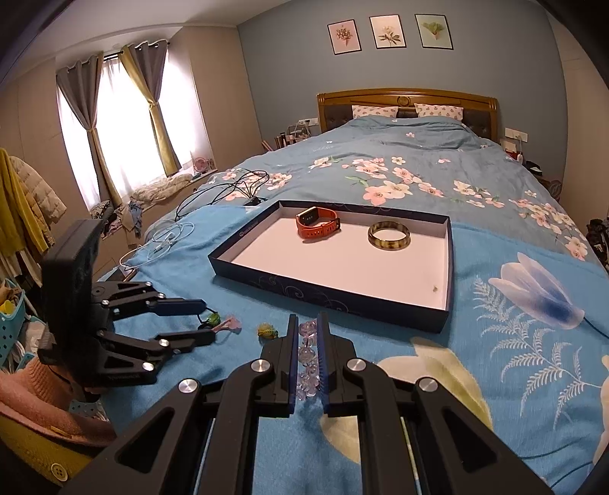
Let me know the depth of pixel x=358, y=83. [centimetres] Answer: 175.5 centimetres
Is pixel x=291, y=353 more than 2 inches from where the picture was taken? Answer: yes
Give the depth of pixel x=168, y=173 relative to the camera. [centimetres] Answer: 211.5 centimetres
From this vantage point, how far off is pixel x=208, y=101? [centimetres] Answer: 192.3 centimetres
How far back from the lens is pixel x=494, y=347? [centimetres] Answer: 15.4 centimetres
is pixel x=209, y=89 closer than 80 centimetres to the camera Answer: no
